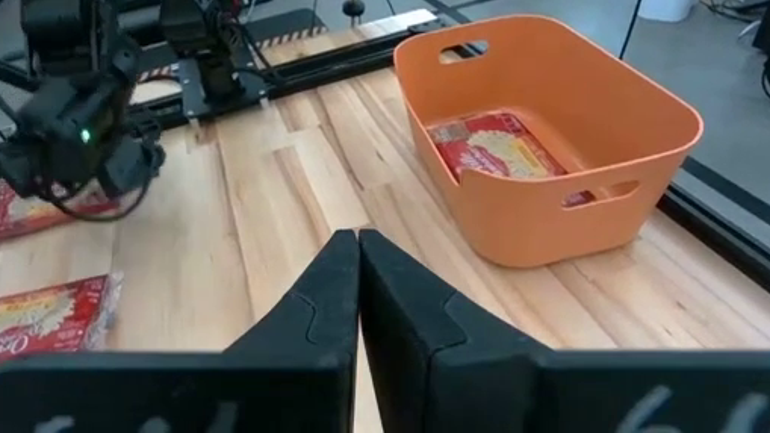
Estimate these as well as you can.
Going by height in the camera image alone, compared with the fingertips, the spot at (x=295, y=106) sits higher.
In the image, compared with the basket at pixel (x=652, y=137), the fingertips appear lower.
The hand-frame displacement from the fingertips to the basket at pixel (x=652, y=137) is 27.7 cm to the right, 6.7 cm down and 29.9 cm forward.
